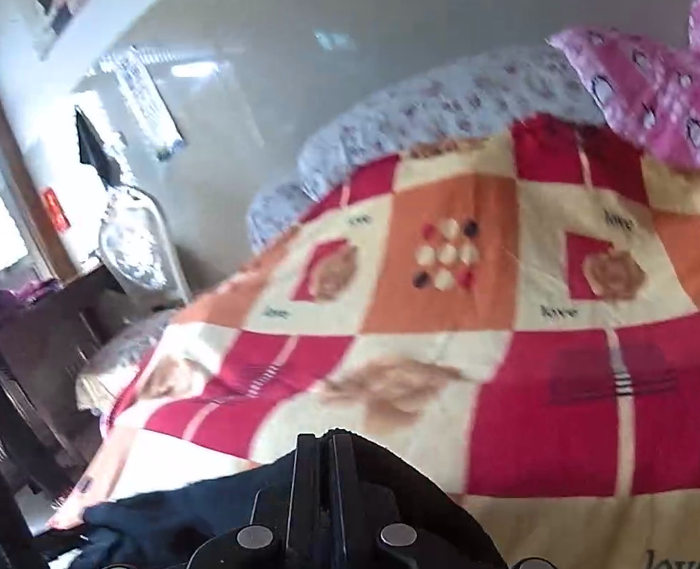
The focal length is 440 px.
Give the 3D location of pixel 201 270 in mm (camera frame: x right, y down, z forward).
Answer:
(-666, -69, 1916)

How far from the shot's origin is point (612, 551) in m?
0.231

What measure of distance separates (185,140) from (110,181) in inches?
22.33

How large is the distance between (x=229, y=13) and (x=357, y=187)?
909 millimetres

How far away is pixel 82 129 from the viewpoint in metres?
1.802

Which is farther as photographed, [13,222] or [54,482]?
[13,222]

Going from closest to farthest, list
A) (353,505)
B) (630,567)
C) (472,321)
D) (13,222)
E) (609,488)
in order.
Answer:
(353,505)
(630,567)
(609,488)
(472,321)
(13,222)

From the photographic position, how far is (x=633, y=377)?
1.000 ft

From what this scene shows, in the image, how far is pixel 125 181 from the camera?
187.6 centimetres

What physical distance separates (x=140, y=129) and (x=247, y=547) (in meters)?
2.001

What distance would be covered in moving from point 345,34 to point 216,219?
92.3 centimetres

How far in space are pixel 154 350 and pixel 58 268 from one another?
1.960 metres

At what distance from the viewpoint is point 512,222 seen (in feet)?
2.403

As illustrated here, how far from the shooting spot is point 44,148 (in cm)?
202.8

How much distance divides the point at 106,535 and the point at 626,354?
0.602 meters

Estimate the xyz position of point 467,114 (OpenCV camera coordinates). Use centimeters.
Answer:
(26.1, -37.6, 89.8)

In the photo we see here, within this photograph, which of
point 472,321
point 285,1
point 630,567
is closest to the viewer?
point 630,567

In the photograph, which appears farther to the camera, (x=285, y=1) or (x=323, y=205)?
(x=285, y=1)

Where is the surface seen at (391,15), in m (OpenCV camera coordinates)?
(0.137, -0.804, 1.135)

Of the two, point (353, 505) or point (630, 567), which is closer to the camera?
point (353, 505)

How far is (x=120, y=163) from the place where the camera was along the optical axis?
6.054ft

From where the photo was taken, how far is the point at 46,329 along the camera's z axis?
5.102 feet

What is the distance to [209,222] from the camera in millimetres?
1778
